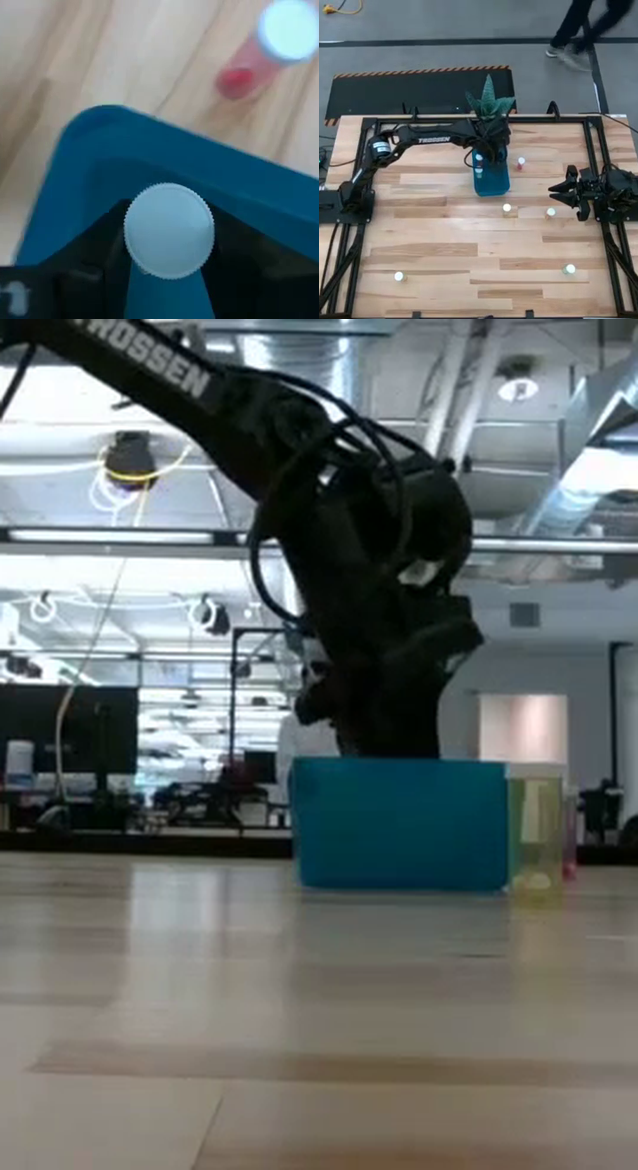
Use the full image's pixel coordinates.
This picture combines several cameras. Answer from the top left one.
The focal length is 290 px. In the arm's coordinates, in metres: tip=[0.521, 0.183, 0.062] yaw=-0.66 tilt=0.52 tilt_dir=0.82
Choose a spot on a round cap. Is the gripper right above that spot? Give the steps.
Round cap: pixel (168, 208)
Spot straight below the gripper: (166, 212)
Error right in the picture ≈ -0.003 m
Error up in the picture ≈ 0.001 m
Picture right, in the arm's axes = (cos(yaw), sin(yaw)) = (cos(-0.66), sin(-0.66)) = (0.790, -0.613)
Picture up, in the arm's axes = (-sin(yaw), cos(yaw)) = (0.613, 0.790)
Move = error right × picture right + error up × picture up = -0.003 × (0.790, -0.613) + 0.001 × (0.613, 0.790) = (-0.002, 0.003) m
New position = tip + move = (0.521, 0.183) + (-0.002, 0.003) = (0.519, 0.186) m
Distance to move = √((-0.002)² + 0.003²) = 0.004 m
Lined up (within 0.02 m)? 0.004 < 0.02, so yes
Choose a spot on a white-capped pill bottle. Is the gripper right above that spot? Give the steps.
White-capped pill bottle: pixel (168, 231)
Spot straight below the gripper: (166, 212)
Error right in the picture ≈ -0.004 m
Error up in the picture ≈ -0.005 m
Picture right, in the arm's axes = (cos(yaw), sin(yaw)) = (cos(-0.66), sin(-0.66)) = (0.790, -0.613)
Picture up, in the arm's axes = (-sin(yaw), cos(yaw)) = (0.613, 0.790)
Move = error right × picture right + error up × picture up = -0.004 × (0.790, -0.613) + (-0.005) × (0.613, 0.790) = (-0.006, -0.001) m
New position = tip + move = (0.521, 0.183) + (-0.006, -0.001) = (0.515, 0.182) m
Distance to move = √((-0.006)² + (-0.001)²) = 0.006 m
Lined up (within 0.02 m)? 0.006 < 0.02, so yes
